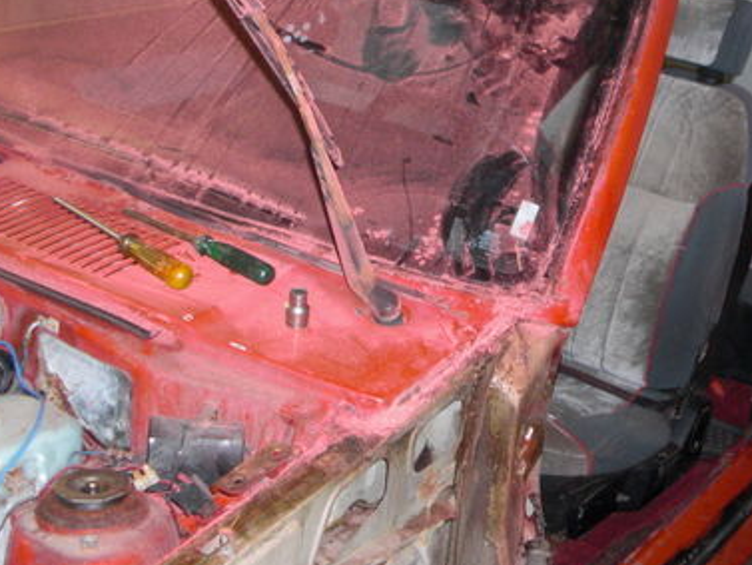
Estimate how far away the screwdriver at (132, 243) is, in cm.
150.7
